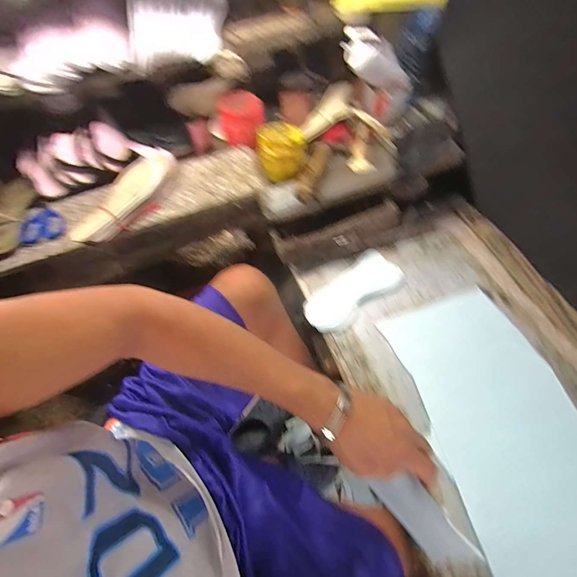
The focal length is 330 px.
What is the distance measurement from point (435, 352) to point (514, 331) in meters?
0.173

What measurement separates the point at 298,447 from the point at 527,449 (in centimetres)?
56.7

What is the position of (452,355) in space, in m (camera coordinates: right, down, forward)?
(0.392, 0.160, 0.778)

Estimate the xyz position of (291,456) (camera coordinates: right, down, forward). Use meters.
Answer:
(0.008, 0.490, 0.952)

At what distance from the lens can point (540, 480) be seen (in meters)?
0.582

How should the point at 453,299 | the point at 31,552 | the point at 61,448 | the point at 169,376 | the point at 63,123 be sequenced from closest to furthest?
the point at 31,552 → the point at 61,448 → the point at 169,376 → the point at 453,299 → the point at 63,123

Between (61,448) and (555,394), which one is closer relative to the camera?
(61,448)

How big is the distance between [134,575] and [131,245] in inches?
22.93

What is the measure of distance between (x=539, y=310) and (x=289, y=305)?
615mm

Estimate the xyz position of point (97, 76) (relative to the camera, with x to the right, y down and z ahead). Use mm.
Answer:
(-393, -435, 669)

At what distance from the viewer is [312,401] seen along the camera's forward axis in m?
0.351

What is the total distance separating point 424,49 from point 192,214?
0.641 m

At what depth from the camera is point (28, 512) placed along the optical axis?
199mm

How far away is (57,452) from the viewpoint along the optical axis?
0.845ft

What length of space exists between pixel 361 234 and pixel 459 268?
0.791ft

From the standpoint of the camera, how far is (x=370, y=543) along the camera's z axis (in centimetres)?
51.5

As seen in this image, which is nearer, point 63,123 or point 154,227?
point 154,227

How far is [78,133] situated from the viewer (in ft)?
2.359

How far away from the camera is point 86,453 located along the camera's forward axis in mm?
283

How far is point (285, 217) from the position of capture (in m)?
0.709

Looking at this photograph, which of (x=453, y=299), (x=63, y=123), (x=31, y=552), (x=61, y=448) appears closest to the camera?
(x=31, y=552)

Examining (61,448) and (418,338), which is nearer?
(61,448)

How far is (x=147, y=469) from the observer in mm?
377
